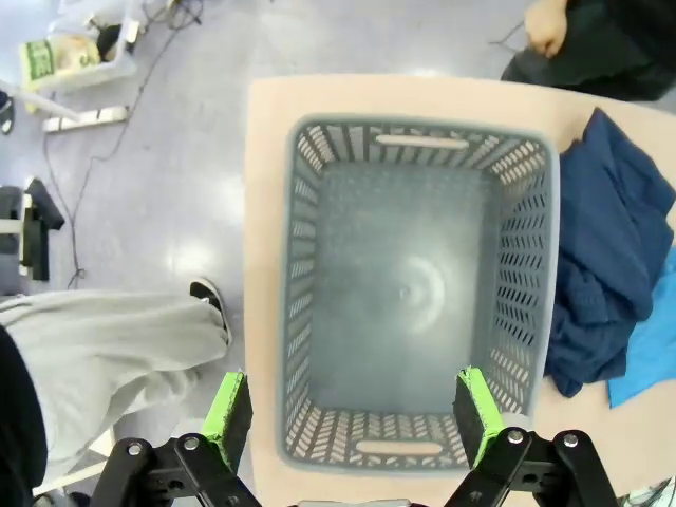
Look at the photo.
Find the distance between pixel column 184, row 31 and the camera.
Answer:
About 4 ft.
Is pixel column 566, row 64 nearer to the camera than pixel column 186, row 276, or the other way round?
Answer:
Going with pixel column 566, row 64.
What's the depth to pixel column 60, row 203?
Answer:
4 ft from the camera.
the depth at pixel column 110, row 275?
Answer:
It's about 4 ft away.
Pixel column 566, row 64 and pixel column 184, row 31: distance?
Answer:
It's about 5 ft.
Work out how far pixel column 463, row 225 is from pixel column 60, row 203.
Answer:
Roughly 5 ft.
